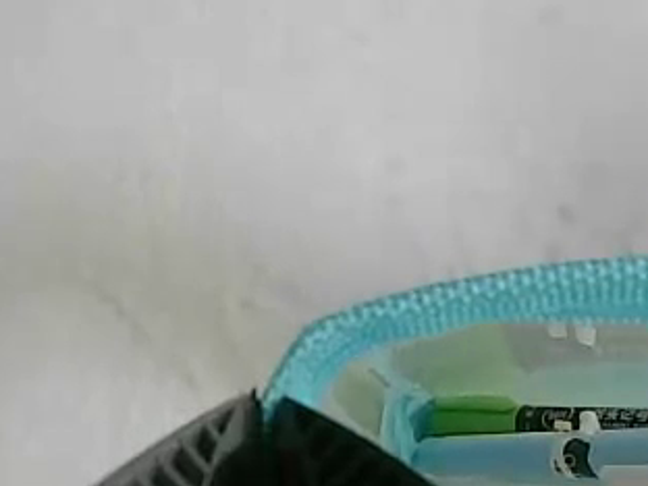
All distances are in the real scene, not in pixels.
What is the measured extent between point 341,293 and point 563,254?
6.9 cm

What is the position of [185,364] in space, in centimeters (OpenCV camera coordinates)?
(-4.4, 3.8, 29.7)

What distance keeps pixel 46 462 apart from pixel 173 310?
0.202 ft

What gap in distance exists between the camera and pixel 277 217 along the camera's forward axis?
0.981 ft

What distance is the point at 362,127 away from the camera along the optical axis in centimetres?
30.0

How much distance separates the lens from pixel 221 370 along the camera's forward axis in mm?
296

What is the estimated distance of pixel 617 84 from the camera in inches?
11.58

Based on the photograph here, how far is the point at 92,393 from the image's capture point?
0.979 feet

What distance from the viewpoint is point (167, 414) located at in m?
0.30

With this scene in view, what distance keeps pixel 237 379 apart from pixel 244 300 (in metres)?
0.03

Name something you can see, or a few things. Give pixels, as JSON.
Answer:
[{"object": "green pen", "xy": [480, 414]}]

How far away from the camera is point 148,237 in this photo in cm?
30.2

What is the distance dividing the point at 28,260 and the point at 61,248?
0.46 inches

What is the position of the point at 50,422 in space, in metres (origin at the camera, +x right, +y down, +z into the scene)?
(-0.087, 0.057, 0.298)

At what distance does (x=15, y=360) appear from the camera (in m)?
0.30
